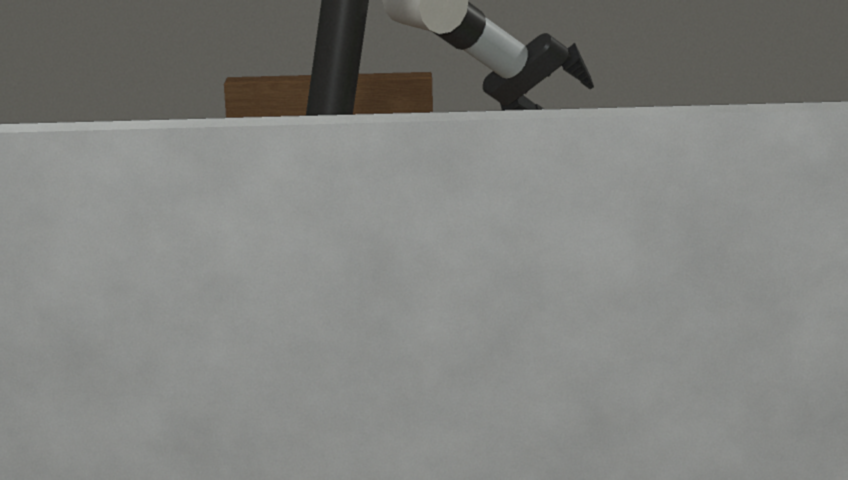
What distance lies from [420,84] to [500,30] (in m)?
2.298

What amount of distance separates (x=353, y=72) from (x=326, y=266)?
66.9cm

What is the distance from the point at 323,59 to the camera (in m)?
1.629

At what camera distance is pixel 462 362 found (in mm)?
1016

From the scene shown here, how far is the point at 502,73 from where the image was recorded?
177.1 cm

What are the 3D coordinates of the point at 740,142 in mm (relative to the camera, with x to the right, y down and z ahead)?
(190, -59, 972)

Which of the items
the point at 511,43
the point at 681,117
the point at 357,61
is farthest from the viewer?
the point at 511,43

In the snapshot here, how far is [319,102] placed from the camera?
1.636 m

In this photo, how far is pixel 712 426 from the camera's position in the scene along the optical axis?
103.3 centimetres

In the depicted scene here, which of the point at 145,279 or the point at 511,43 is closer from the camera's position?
the point at 145,279

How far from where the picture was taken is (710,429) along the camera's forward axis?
103.4 centimetres

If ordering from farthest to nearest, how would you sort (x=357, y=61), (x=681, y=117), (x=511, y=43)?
(x=511, y=43)
(x=357, y=61)
(x=681, y=117)

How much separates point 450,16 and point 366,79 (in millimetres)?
2368

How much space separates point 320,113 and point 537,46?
27.8cm

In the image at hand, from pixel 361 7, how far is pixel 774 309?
2.396 feet

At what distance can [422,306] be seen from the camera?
1.003m

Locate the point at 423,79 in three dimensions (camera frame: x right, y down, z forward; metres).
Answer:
(-0.001, -0.400, 4.033)

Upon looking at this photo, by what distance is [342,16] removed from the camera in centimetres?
161.6

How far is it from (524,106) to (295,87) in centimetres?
226.1

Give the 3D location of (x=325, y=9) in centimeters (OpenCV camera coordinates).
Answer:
(-9.9, -23.1, 162.2)

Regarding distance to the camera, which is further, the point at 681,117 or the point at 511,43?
the point at 511,43

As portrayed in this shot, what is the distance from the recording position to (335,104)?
1.635 metres
